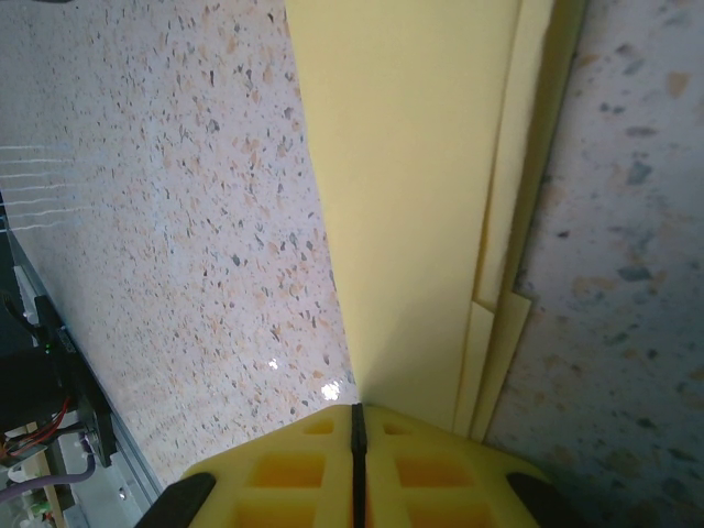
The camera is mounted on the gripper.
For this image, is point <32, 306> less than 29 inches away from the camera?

Yes

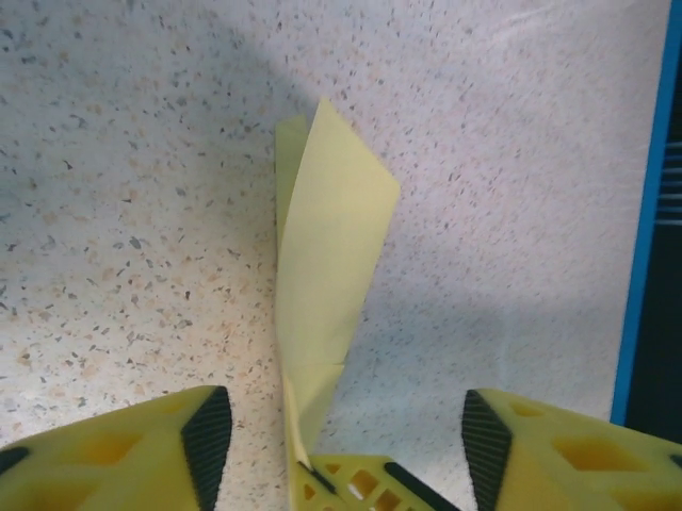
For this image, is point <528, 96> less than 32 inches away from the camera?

Yes

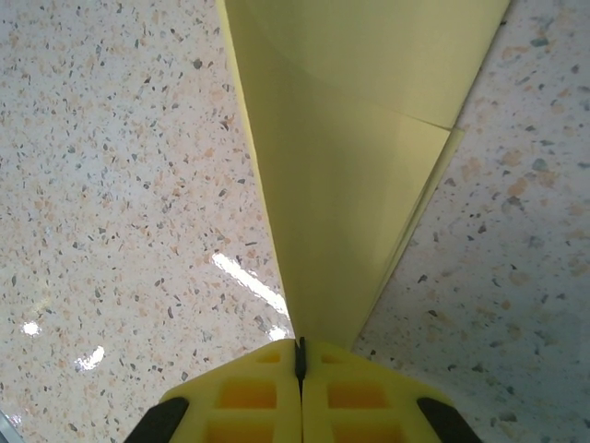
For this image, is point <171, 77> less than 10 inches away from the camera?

Yes

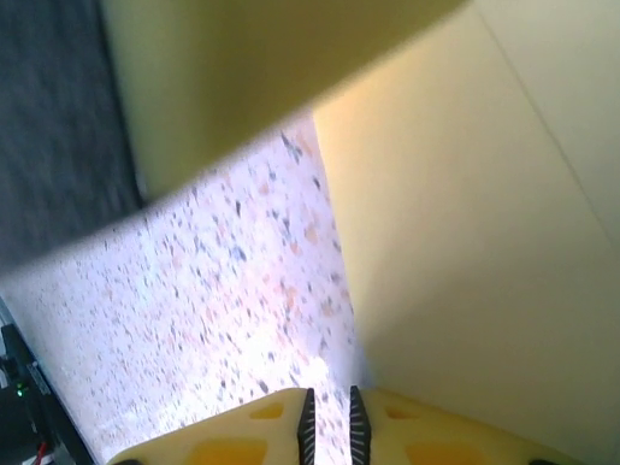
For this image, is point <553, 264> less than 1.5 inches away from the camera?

No

